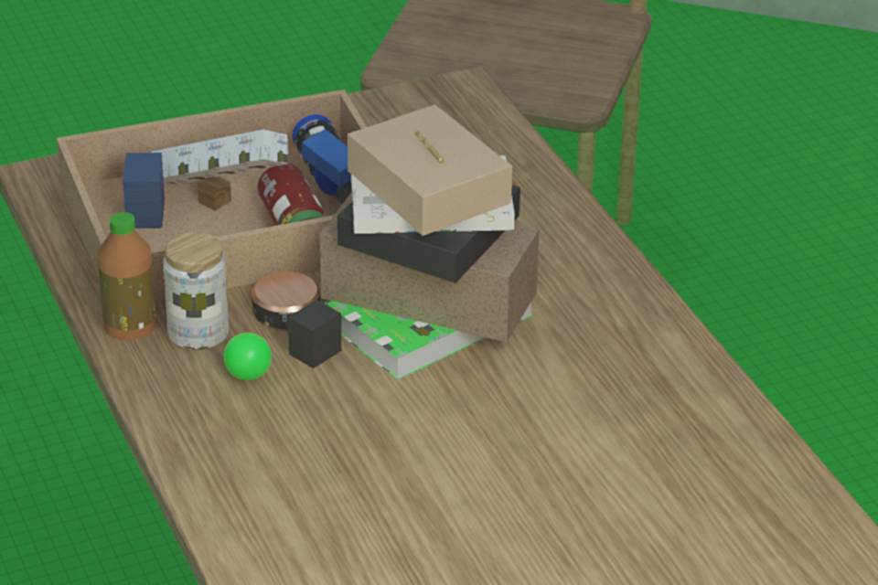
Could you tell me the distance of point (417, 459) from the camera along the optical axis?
2.827 meters

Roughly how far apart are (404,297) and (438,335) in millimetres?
63

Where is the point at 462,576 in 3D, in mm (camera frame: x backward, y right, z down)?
(-2665, 25, 309)

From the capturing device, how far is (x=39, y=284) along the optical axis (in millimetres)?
4502

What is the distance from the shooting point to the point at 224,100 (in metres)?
5.042

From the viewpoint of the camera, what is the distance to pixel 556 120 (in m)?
4.132

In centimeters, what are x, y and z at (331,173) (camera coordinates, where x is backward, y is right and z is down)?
(-319.7, -14.0, -15.6)

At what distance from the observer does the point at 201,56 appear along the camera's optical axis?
5187 mm

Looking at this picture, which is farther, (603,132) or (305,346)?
(603,132)

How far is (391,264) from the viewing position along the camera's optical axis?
9.695 ft

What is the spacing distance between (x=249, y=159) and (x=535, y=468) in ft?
2.009

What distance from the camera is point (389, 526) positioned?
2730 mm

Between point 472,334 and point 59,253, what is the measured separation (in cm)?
57.1

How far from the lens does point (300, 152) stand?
3305mm

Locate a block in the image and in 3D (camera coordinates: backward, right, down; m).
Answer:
(144, 188), at (-3.164, -0.380, -0.134)

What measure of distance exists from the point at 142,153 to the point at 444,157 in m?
0.512

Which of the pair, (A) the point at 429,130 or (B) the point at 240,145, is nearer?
(A) the point at 429,130
